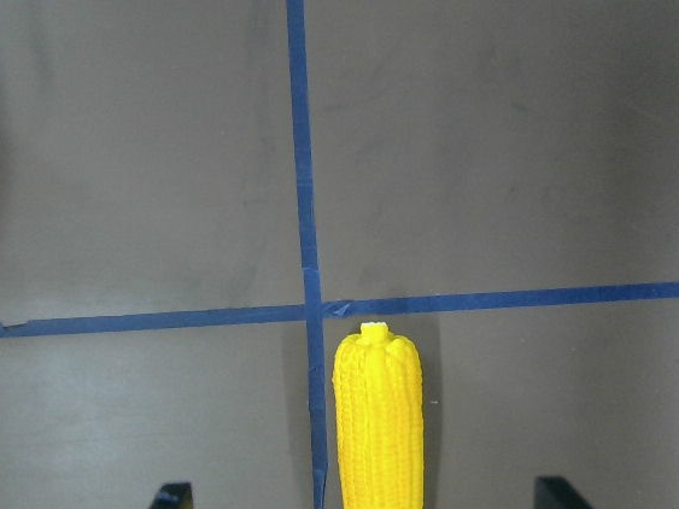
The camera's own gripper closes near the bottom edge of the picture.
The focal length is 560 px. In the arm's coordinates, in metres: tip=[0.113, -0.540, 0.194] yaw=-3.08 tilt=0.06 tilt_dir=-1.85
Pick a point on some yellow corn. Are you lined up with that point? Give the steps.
Yellow corn: at (380, 446)
Where the gripper would land: (337, 377)
Offset right in the picture ~ 0.023 m
Offset up in the picture ~ -0.038 m
Picture right, in the arm's axes = (cos(yaw), sin(yaw)) = (cos(-3.08), sin(-3.08)) = (-0.998, -0.062)
Picture up, in the arm's axes = (-sin(yaw), cos(yaw)) = (0.062, -0.998)
Move = offset right * picture right + offset up * picture up = 0.023 * (-0.998, -0.062) + (-0.038) * (0.062, -0.998) = (-0.025, 0.036) m
Goal = tip + move = (0.113, -0.540) + (-0.025, 0.036) = (0.088, -0.504) m
Length of the move = sqrt((-0.025)**2 + 0.036**2) = 0.044 m
Lined up (within 0.02 m)? 0.044 >= 0.02, so no
